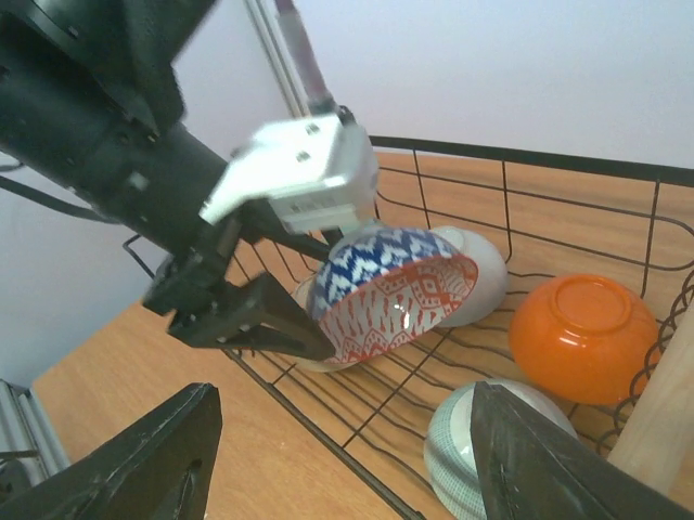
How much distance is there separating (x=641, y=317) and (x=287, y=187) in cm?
29.9

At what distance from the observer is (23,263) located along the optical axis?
0.657m

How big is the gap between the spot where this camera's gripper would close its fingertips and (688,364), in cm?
14.6

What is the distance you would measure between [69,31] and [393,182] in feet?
2.032

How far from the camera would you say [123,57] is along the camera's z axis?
0.163 m

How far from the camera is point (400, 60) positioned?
2.250ft

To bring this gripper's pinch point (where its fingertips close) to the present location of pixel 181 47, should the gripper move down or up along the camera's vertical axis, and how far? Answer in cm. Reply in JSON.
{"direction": "up", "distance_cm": 12.0}

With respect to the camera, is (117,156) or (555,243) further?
(555,243)

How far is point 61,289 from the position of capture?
2.303 feet

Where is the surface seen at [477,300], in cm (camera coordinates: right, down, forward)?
(13.2, 4.3, 42.2)

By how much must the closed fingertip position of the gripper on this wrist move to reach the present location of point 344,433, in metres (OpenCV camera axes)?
(0.000, 0.137, 0.315)

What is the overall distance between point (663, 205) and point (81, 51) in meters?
0.586

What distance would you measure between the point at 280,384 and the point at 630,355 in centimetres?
34.0

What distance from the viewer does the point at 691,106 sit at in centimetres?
47.5

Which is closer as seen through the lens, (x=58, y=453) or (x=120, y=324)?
(x=58, y=453)

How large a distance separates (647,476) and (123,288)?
809 mm

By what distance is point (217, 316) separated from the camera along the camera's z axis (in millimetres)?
201

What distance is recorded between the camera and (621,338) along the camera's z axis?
31.3 cm

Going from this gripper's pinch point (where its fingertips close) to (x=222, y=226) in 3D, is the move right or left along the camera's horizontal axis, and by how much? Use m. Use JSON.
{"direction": "left", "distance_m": 0.056}

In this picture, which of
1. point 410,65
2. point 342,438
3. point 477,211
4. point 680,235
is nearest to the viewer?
point 342,438

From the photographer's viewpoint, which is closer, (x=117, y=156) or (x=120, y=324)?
(x=117, y=156)

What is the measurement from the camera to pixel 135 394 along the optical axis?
1.818 ft

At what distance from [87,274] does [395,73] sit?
62.5 cm

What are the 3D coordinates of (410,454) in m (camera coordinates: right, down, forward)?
(0.059, 0.174, 0.373)

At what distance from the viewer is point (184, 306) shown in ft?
0.685

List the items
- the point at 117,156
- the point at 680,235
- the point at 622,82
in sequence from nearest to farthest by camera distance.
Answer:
1. the point at 117,156
2. the point at 680,235
3. the point at 622,82

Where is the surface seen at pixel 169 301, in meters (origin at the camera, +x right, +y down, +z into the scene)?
(-0.085, 0.022, 0.207)
